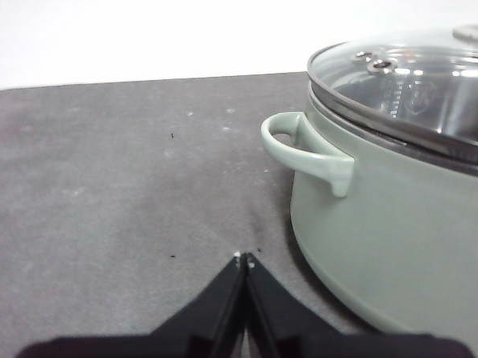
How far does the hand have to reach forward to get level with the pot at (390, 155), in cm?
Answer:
The pot at (390, 155) is 5.4cm ahead.
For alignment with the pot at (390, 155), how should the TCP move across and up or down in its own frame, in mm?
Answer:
Move 70mm to the right and 27mm up.
